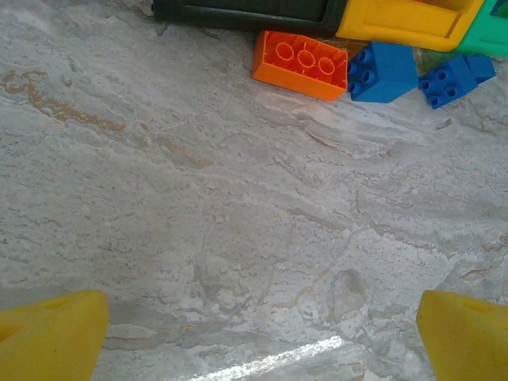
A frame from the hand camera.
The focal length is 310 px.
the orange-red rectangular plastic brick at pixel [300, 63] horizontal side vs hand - right
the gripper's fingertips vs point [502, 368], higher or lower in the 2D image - higher
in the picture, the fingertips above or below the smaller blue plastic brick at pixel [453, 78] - below
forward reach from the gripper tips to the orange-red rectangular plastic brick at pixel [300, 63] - 154 millimetres
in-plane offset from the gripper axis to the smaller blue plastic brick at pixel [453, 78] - 155 millimetres right / 46 millimetres up
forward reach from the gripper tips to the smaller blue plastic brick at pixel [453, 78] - 197 millimetres
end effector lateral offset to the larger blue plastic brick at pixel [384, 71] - 87 millimetres right
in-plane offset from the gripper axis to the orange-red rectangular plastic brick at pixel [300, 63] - 25 millimetres right / 59 millimetres up
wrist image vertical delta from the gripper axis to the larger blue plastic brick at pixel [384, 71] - 53 millimetres up
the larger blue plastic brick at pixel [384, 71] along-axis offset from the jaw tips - 167 millimetres
